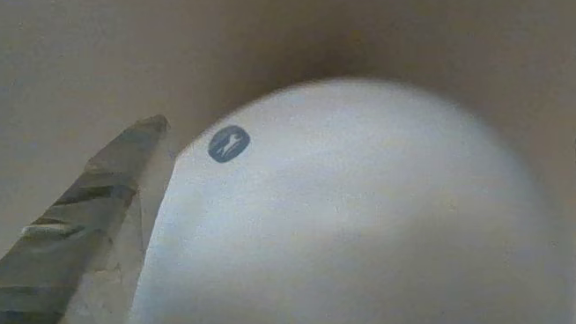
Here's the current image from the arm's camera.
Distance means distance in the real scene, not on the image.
From pixel (49, 149) to pixel (489, 57) it is 0.199 meters.
From pixel (288, 70) to pixel (502, 125) it is 0.095 meters.
From pixel (475, 49) to pixel (64, 165) it is 0.186 meters.
Looking through the camera, pixel (288, 70) is about 0.255 meters away.
